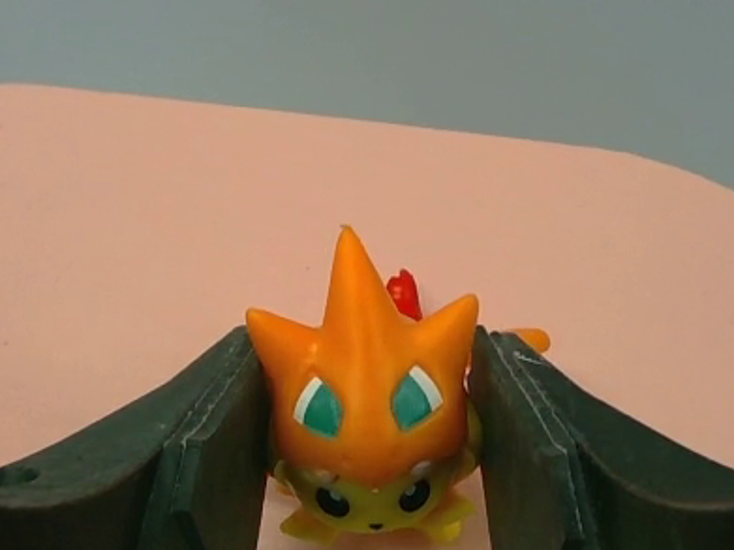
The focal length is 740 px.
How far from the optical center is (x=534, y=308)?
0.208 meters

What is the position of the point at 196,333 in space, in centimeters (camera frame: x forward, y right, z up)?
(21.0, -4.8, -1.6)

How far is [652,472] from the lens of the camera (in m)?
0.076

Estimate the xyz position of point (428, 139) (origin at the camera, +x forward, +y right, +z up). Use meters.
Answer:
(0.262, 0.022, 0.048)

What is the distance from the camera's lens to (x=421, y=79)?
462 millimetres

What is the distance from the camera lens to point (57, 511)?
59 mm

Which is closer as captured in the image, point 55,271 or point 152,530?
point 152,530

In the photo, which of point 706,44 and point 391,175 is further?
point 706,44

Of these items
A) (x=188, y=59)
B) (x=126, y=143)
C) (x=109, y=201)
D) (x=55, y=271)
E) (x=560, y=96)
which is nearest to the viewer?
(x=55, y=271)

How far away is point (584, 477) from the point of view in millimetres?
78

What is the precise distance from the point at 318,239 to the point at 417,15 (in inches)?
9.84

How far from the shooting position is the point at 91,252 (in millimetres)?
236

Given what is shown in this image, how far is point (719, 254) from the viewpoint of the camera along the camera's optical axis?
21.6 centimetres

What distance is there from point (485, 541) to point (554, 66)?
330mm

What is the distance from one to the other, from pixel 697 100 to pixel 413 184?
246 millimetres

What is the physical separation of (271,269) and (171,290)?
0.030 meters

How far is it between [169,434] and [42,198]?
0.643 feet

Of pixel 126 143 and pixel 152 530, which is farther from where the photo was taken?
pixel 126 143

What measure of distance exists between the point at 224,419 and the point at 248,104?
45.6 cm

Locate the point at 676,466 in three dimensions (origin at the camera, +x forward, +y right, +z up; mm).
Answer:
(77, 32, -20)

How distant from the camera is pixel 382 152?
259 mm

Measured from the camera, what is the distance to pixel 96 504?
65 mm

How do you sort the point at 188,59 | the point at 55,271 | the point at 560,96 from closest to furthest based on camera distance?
the point at 55,271, the point at 560,96, the point at 188,59
